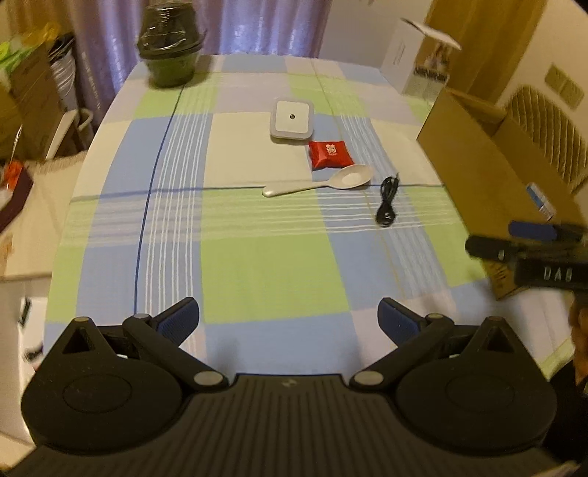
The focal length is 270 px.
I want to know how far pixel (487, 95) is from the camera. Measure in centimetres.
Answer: 76.6
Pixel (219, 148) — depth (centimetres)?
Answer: 37.6
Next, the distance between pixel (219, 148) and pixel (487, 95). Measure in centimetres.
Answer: 105.0
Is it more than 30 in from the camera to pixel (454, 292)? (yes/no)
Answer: no
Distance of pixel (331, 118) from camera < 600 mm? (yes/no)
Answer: yes
